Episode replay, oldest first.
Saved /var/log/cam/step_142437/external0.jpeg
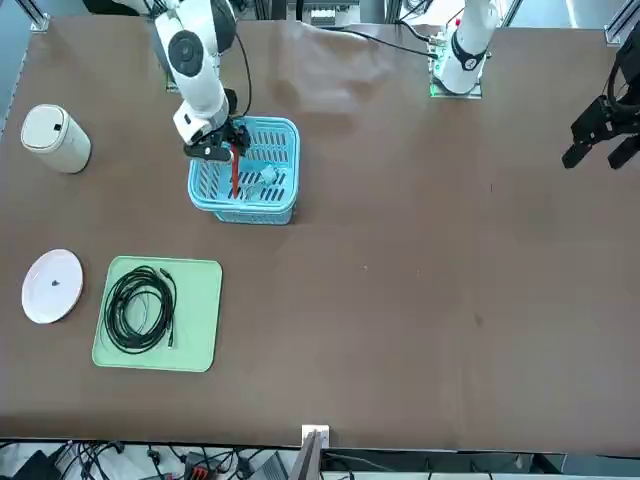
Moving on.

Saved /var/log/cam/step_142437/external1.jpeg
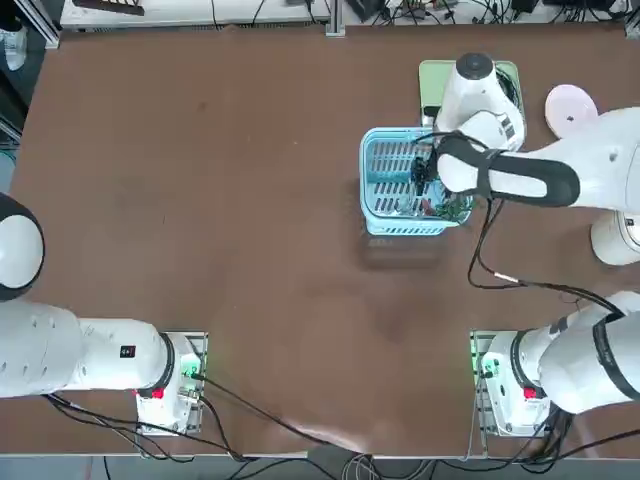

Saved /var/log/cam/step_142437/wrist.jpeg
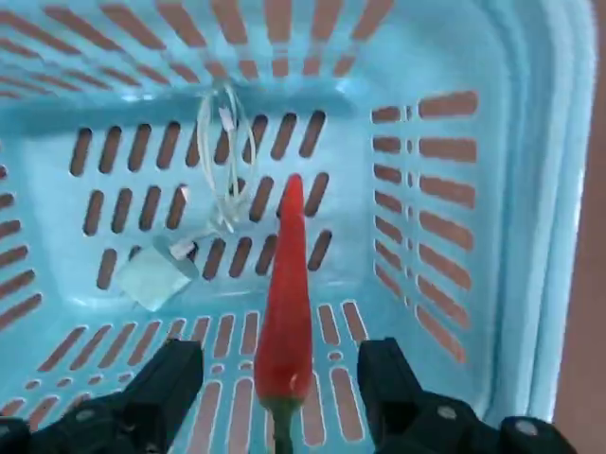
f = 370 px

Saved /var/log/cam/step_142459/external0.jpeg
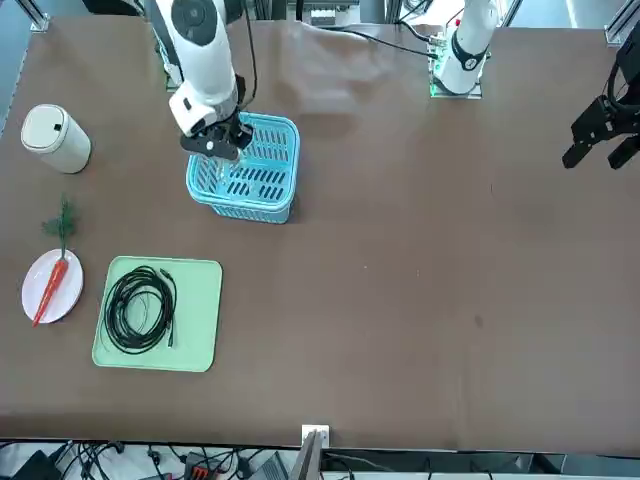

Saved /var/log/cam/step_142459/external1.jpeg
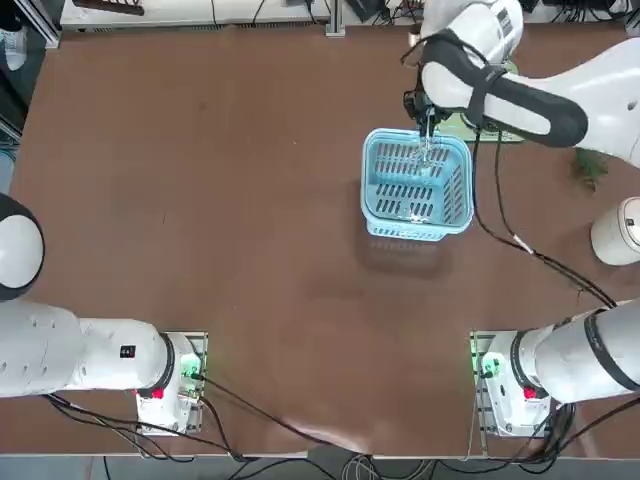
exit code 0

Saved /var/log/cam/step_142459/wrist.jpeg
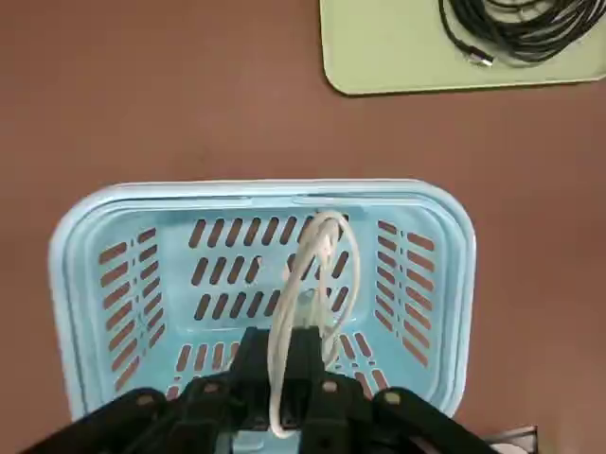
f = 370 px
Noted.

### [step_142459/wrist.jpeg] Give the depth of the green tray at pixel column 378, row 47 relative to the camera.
It's roughly 42.5 cm from the lens.

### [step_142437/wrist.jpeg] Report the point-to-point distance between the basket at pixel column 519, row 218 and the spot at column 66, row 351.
I get 30.0 cm.

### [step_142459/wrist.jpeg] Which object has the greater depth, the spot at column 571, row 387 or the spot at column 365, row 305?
The spot at column 571, row 387 is the more distant one.

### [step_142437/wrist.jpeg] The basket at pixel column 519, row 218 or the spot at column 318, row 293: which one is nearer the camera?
The basket at pixel column 519, row 218 is closer.

